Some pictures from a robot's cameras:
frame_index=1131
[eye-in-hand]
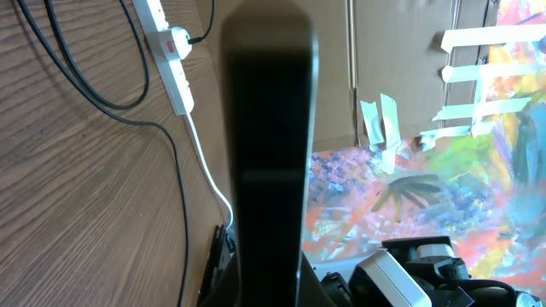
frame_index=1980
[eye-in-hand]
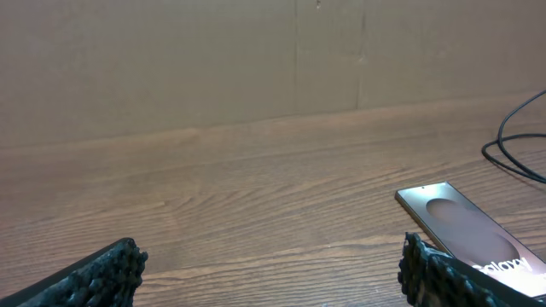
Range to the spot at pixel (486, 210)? Approximately 34.3 centimetres.
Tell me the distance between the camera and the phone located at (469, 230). Approximately 30.8 centimetres.
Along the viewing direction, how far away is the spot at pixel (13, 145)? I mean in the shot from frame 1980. Approximately 57.0 centimetres.
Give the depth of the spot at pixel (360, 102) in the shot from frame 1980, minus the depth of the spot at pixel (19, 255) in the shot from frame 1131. 44.2 centimetres.
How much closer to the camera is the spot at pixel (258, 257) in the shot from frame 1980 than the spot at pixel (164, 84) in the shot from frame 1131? 19.7 centimetres.
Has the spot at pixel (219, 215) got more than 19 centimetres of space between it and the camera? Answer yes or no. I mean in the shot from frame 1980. Yes.
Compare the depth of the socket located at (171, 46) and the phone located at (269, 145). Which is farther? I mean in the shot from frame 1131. The socket.
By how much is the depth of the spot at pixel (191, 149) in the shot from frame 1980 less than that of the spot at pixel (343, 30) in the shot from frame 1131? 31.5 centimetres.
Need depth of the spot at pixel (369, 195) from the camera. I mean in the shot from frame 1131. Approximately 117.3 centimetres.
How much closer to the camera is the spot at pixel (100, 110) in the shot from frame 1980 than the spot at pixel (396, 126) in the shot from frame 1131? 43.9 centimetres.
